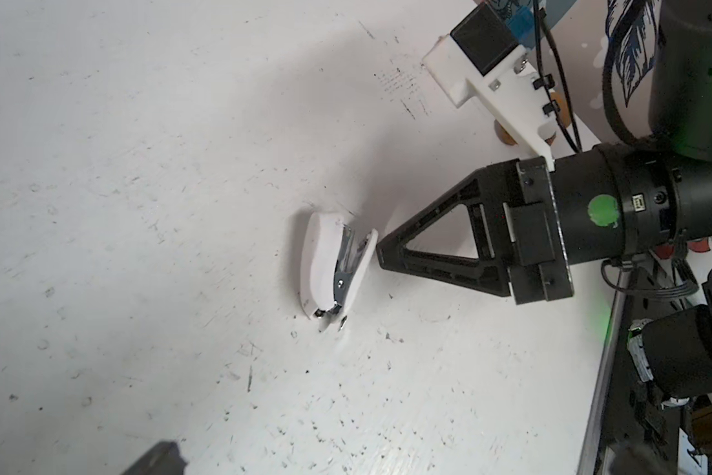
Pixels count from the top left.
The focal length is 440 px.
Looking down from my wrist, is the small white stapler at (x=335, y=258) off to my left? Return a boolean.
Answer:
true
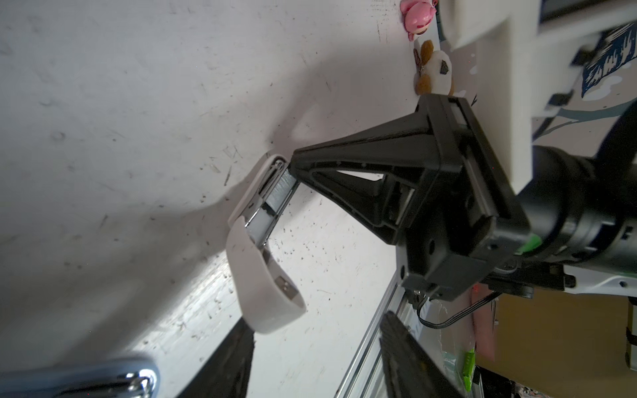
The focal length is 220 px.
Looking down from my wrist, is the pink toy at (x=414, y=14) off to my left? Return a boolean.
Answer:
false
